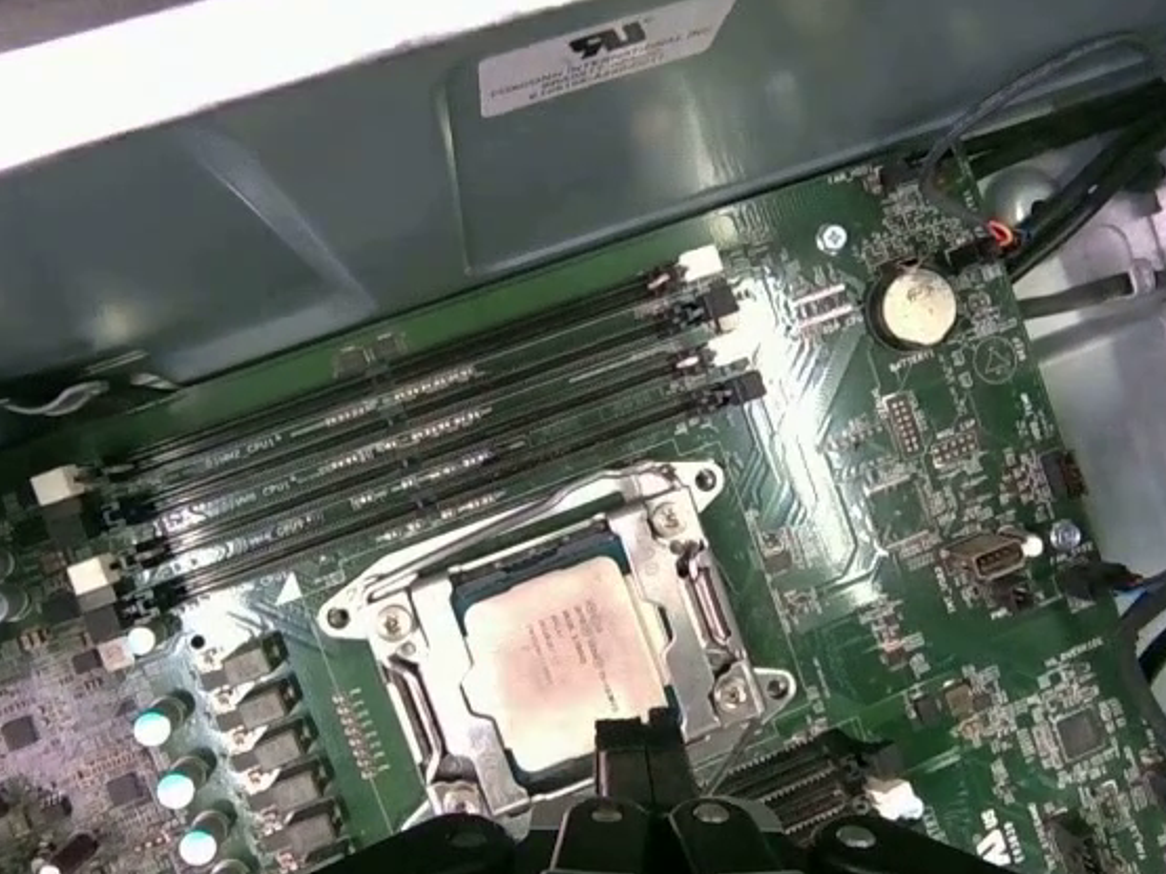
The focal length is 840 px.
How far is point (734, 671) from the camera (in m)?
0.203
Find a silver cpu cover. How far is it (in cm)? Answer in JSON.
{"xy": [593, 618], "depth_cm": 19.6}
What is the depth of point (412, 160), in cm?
10.7
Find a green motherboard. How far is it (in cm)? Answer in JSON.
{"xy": [150, 555], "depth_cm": 18.5}
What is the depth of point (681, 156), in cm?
15.4
